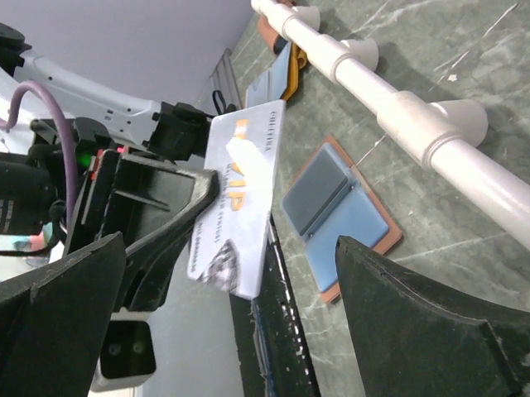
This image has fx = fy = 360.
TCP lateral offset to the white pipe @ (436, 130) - right 13 cm
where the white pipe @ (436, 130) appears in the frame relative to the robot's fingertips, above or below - above
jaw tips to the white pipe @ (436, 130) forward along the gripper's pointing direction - 10 cm
